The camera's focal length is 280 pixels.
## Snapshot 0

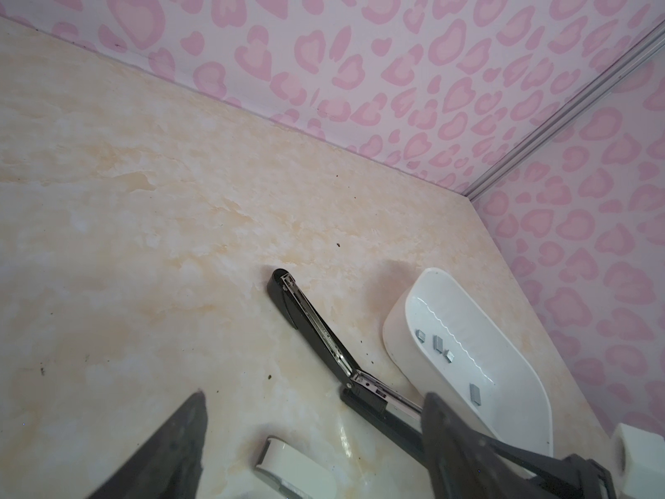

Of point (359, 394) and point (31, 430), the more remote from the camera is point (359, 394).
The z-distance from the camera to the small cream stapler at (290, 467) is 9 inches.
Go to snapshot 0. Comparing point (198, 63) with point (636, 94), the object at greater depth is point (636, 94).
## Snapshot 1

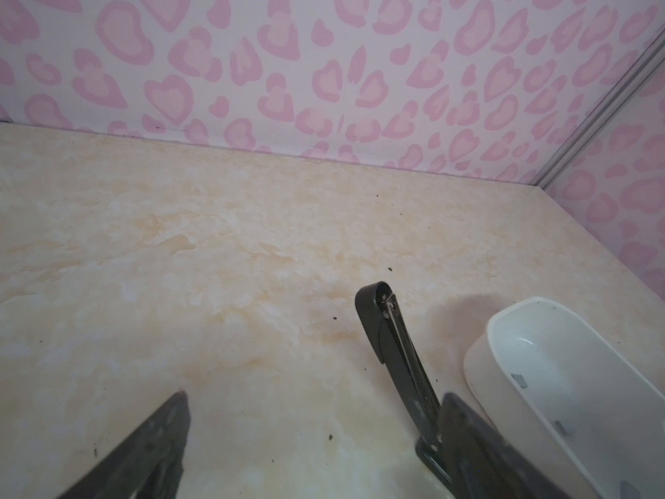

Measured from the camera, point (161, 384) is 9 inches away.
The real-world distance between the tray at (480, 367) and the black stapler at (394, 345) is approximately 5 inches.
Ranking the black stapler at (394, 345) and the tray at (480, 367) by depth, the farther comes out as the tray.
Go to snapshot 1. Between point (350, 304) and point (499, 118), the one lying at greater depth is point (499, 118).
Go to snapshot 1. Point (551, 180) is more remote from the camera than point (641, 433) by 18 inches.
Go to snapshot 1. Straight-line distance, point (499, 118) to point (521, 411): 23 inches.
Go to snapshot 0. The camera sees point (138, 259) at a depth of 11 inches.
